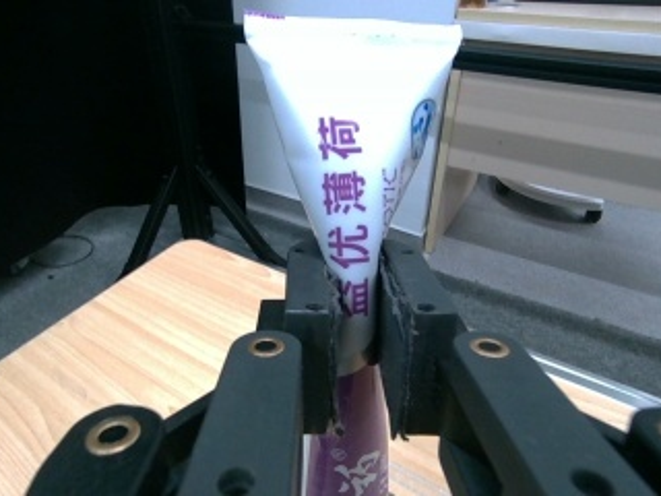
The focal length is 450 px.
depth from camera for the point at (x=9, y=339)
Roughly is fine. Say it as you would aloud.
One hundred nineteen centimetres.
Where in the image can you see a white tube?
(x=354, y=133)
